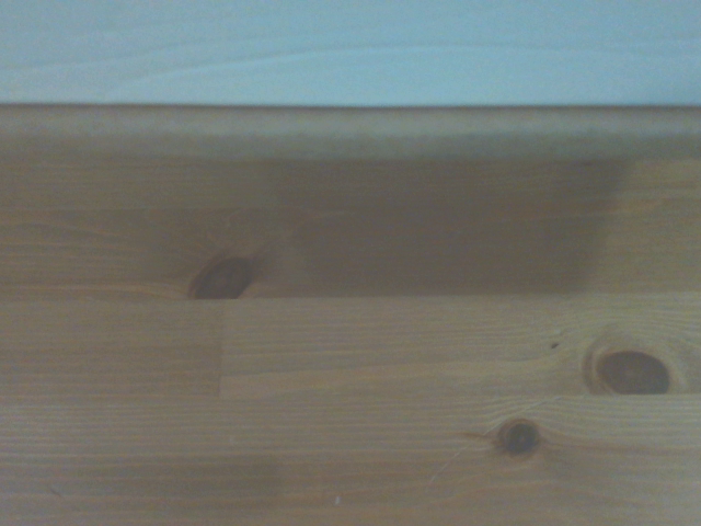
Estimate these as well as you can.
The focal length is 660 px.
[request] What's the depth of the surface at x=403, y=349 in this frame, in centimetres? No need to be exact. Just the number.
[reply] 31
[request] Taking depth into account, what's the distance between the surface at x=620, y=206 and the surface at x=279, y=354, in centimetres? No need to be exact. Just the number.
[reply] 18
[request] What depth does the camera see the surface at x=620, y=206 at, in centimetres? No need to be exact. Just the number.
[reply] 32
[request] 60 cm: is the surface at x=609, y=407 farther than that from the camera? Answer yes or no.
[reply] No.
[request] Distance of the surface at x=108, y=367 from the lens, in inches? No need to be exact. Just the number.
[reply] 12
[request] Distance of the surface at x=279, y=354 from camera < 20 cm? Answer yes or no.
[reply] No.
